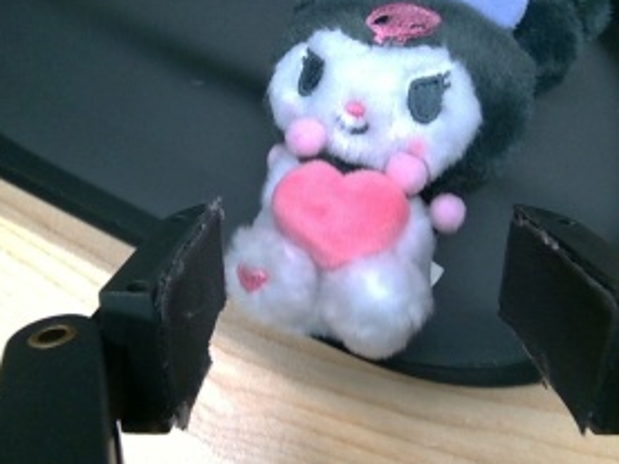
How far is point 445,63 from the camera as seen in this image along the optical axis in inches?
4.55

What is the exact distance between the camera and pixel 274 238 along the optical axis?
0.114 meters

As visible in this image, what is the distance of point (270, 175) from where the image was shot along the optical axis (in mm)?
127

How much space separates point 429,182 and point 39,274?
13.2 centimetres

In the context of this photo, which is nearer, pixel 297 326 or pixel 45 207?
pixel 297 326

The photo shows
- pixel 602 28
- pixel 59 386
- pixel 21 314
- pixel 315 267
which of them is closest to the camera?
pixel 59 386

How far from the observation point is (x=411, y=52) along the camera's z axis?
117 mm

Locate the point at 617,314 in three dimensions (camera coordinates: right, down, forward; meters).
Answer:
(0.044, 0.012, 0.068)

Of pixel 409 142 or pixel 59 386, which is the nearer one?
pixel 59 386

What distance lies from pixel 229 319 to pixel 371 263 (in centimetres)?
6.9

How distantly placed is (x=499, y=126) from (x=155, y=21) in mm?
127

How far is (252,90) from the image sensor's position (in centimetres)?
17.0

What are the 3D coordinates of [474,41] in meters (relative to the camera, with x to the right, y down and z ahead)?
(0.040, -0.046, 0.116)

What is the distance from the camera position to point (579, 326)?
77 millimetres

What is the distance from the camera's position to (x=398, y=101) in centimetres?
11.7

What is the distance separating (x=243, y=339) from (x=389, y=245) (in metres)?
0.071

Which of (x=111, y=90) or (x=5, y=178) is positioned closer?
(x=5, y=178)

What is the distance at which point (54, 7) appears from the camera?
180 millimetres

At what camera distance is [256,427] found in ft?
0.506

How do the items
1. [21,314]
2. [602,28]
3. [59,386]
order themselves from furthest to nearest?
[21,314]
[602,28]
[59,386]

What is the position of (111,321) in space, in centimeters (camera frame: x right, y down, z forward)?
(-2.8, 1.3, 7.0)

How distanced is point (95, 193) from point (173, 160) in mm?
29
